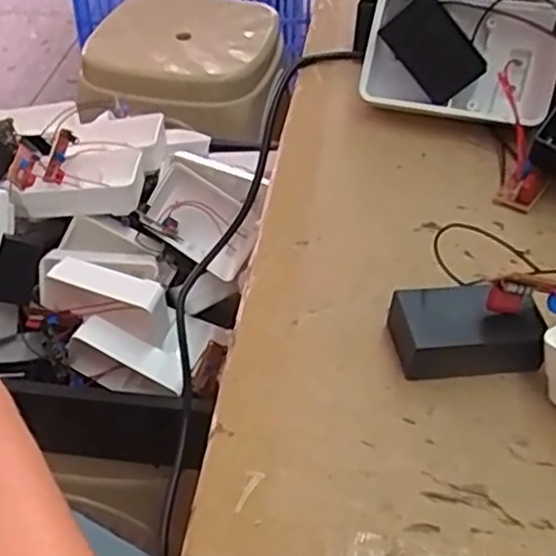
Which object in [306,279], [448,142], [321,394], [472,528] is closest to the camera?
[472,528]

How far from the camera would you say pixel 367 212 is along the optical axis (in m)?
0.322

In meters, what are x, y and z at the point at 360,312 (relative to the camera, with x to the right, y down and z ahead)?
(0.032, 0.013, 0.282)

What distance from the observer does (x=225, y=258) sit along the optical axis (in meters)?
0.575

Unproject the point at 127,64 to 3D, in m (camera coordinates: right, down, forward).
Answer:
(-0.219, -0.308, 1.043)

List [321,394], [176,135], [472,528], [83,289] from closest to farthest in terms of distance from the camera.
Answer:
1. [472,528]
2. [321,394]
3. [83,289]
4. [176,135]

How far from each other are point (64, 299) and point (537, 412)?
384 mm

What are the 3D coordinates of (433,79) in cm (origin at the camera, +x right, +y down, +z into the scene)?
(7.7, -9.8, 36.8)

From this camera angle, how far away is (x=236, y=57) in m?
1.071

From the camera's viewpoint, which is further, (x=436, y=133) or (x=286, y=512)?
(x=436, y=133)

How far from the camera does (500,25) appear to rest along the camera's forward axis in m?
0.359

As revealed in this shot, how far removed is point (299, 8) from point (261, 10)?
1.355 ft

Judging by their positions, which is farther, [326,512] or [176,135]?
[176,135]

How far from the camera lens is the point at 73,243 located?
56.0 cm

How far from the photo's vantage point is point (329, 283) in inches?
11.41

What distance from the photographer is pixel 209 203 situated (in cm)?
55.9

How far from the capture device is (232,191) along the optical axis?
0.560 m

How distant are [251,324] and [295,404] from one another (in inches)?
1.66

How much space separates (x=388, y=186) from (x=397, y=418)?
0.131 metres

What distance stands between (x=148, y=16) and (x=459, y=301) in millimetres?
1041

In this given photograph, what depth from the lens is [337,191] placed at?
1.099 feet

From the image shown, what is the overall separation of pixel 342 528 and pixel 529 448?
0.228ft

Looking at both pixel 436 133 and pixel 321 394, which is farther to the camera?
pixel 436 133
